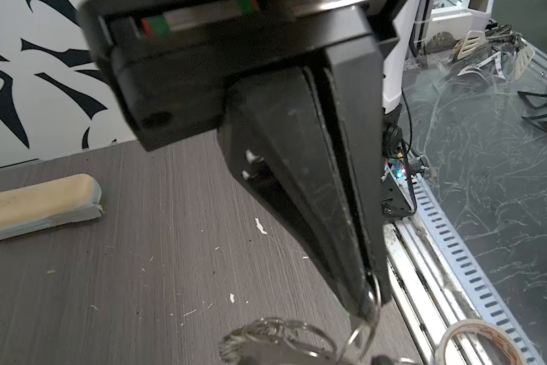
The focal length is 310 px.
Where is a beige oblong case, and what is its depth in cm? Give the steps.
Pixel: (15, 212)
Edge pixels: (29, 186), (39, 229)
Apparent size = √((39 - 29)² + (229 - 186)²) = 44 px
True size ≈ 7.0 cm
Depth = focal length × true size / apparent size = 310 × 7.0 / 44 = 49.3 cm
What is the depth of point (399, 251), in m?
0.450
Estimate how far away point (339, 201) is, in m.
0.091
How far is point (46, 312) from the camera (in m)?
0.421
